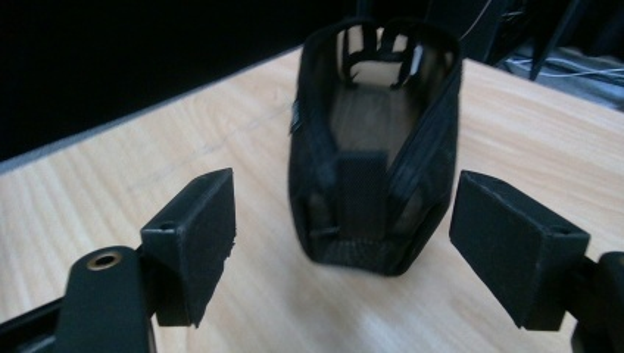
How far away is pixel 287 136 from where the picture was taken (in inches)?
10.03

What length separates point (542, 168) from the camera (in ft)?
0.735

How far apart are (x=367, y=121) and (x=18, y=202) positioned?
0.836 feet

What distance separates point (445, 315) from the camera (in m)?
0.154

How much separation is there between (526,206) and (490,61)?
1512mm

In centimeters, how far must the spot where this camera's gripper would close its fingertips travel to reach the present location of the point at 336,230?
3.5

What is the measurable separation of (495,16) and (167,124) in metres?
1.278

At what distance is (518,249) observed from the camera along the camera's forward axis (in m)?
0.072

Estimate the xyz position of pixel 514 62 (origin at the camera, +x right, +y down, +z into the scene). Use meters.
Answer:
(0.926, -0.519, 1.449)

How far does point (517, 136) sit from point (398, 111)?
0.308 ft

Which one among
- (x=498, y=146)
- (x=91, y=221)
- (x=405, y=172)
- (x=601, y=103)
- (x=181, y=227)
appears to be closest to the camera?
(x=181, y=227)

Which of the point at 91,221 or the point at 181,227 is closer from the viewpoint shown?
the point at 181,227

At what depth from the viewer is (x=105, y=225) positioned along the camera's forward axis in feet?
0.643

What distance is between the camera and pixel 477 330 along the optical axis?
149 mm

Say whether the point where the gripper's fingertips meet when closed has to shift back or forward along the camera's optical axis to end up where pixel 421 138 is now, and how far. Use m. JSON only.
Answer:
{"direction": "forward", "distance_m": 0.026}

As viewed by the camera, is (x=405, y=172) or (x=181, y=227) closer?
(x=181, y=227)

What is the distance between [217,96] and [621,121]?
1.138 feet

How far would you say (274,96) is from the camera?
29.8cm

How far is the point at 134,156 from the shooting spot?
241mm

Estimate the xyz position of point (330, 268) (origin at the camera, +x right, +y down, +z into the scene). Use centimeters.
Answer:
(1.0, 5.0, 17.3)

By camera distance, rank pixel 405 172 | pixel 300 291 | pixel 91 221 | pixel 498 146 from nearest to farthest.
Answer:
pixel 405 172
pixel 300 291
pixel 91 221
pixel 498 146

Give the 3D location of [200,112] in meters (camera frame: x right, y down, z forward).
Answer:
(-0.097, -0.056, 0.280)

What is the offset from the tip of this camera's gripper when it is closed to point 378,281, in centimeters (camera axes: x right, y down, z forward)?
(2.6, 4.9, 5.5)

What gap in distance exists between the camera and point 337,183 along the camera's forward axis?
0.120 metres

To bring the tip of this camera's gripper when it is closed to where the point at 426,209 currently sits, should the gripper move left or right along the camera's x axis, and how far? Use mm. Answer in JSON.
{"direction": "right", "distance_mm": 40}

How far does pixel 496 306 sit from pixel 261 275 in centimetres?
12.0
